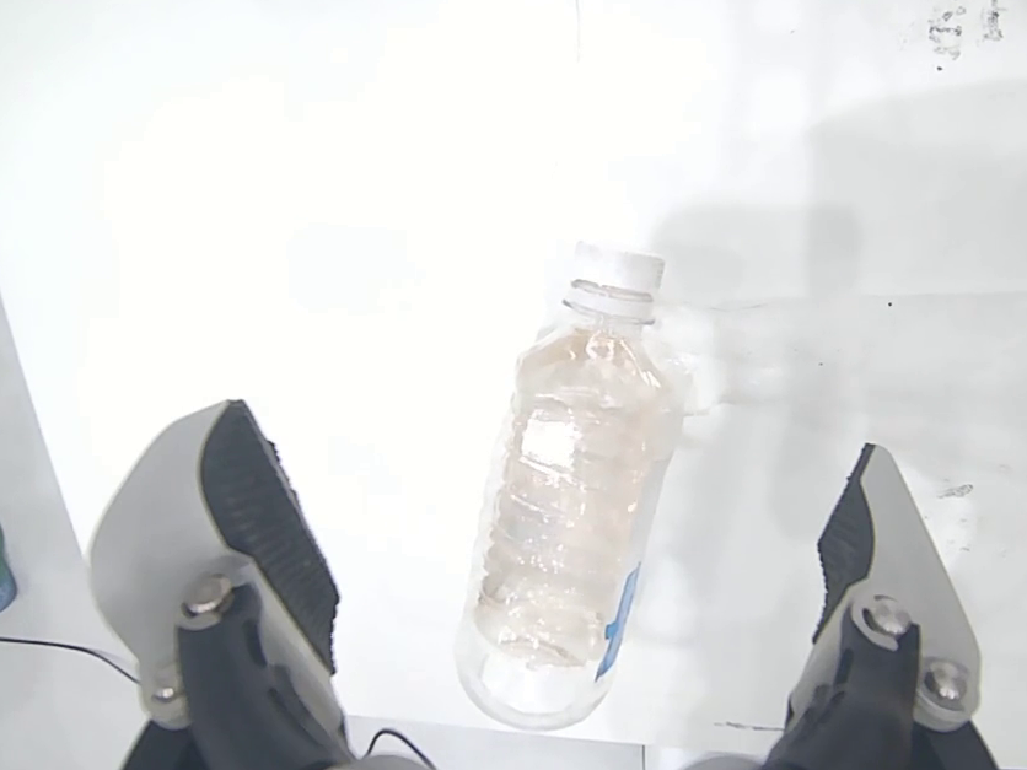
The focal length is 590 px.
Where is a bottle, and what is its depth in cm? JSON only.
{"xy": [597, 418], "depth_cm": 19.7}
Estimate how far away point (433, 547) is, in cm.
28.0
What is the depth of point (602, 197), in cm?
21.8
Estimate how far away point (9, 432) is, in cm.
103.5
